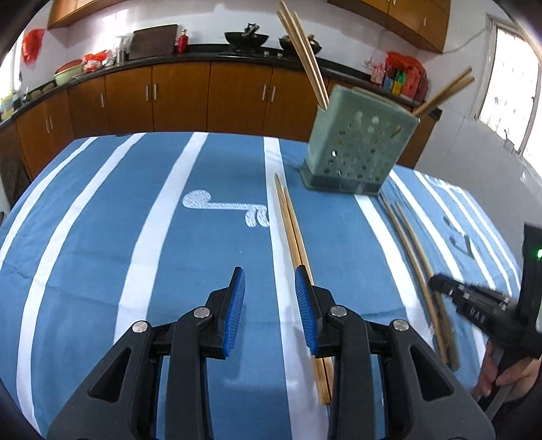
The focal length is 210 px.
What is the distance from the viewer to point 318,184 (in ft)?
0.92

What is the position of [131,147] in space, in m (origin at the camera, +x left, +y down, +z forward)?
(0.242, -0.127, 0.292)

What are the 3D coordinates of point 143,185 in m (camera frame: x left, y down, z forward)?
(0.163, -0.044, 0.232)

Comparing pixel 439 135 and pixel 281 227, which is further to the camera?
pixel 439 135

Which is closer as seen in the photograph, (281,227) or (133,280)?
(133,280)

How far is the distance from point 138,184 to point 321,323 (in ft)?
0.86

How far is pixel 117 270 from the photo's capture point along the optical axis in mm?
148

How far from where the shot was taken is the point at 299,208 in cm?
25.1

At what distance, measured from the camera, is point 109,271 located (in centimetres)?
14.4

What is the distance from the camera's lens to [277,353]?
5.12 inches

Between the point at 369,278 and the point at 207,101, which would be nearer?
the point at 369,278

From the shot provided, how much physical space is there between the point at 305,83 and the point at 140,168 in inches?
49.57

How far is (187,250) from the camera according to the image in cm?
18.0

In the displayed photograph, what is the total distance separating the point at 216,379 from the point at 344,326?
102 millimetres

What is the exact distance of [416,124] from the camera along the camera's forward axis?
8.23 inches

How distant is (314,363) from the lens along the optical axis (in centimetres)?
12.7

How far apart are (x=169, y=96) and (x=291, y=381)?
1.45 metres

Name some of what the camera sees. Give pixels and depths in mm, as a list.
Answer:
- striped blue tablecloth [101,219]: 180 mm
- green perforated utensil holder [359,148]: 240 mm
